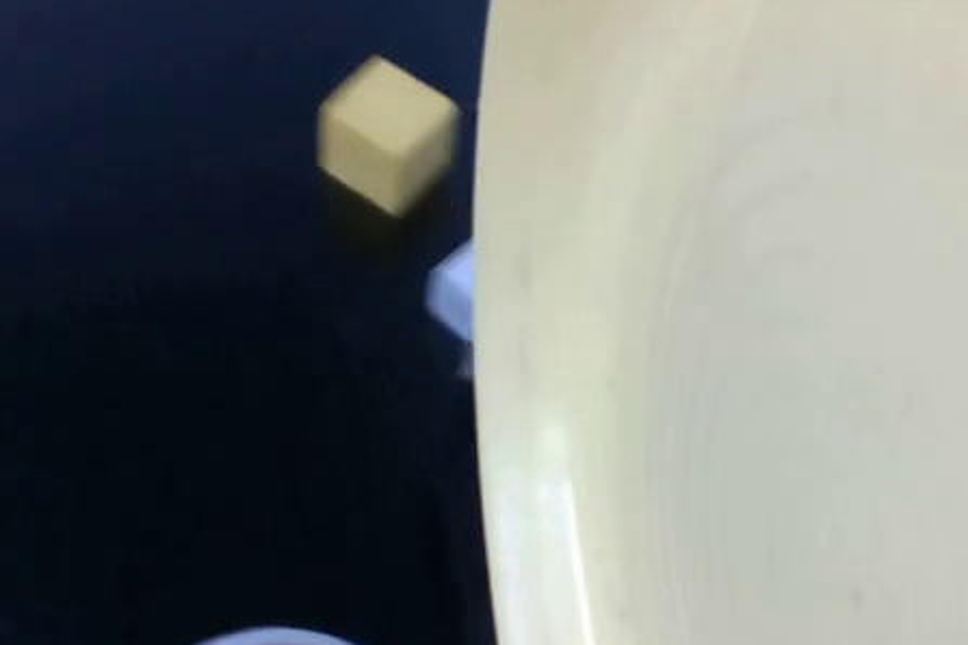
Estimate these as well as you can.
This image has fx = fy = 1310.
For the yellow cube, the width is 5.3 cm.
